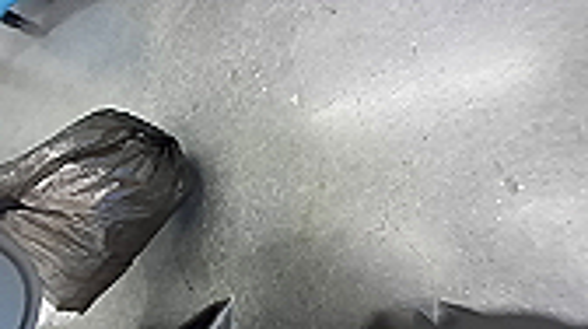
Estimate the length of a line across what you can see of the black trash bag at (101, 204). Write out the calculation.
Physical span ≈ 21.8 cm
Edges: (55, 137), (135, 253)
Span in the image = √((135 − 55)² + (253 − 137)²) = 141 px
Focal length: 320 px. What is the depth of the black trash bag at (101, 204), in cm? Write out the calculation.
Distance = focal length × physical span ÷ span in the image = 320 × 21.8 ÷ 141 = 49.5 cm
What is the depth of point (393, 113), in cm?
49.2
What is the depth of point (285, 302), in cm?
52.7
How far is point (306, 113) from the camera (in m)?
0.571
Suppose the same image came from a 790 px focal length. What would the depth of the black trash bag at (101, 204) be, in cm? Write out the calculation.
Distance = focal length × physical span ÷ span in the image = 790 × 21.8 ÷ 141 = 122.1 cm
